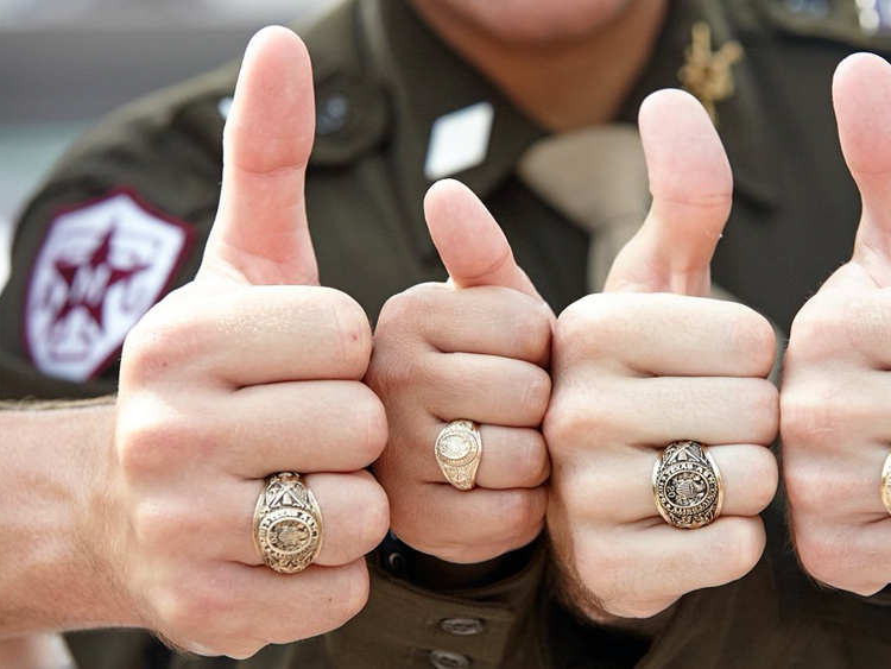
Depth estimate for the maroon and white patch at (99, 282), please. Use inches. Answer in JSON.
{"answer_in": 24.9}

Is it the spot at (570, 273) or the spot at (219, 380) that's closer to the camera? Answer in JSON.
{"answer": "spot at (219, 380)"}

Camera-to-ring with oval face at (288, 524) range? Use inches. Answer in JSON.
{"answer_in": 17.4}

Taking depth into account, what's the distance between the ring with oval face at (288, 524) and the maroon and white patch at (99, 282)? Use inches. Answer in JSON.
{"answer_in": 8.9}

Give me the direct distance from the spot at (370, 289) to the spot at (219, 380). Use inches. Answer in JSON.
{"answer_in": 8.3}

What's the distance from my viewpoint to the spot at (681, 17)? Use inches. Answer in JSON.
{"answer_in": 29.1}

Say the depth of the spot at (370, 289). Use inches. Answer in JSON.
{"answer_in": 25.8}

In the actual world, the spot at (570, 273) is how far from the spot at (681, 17)? Use inches. Answer in JSON.
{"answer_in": 5.0}

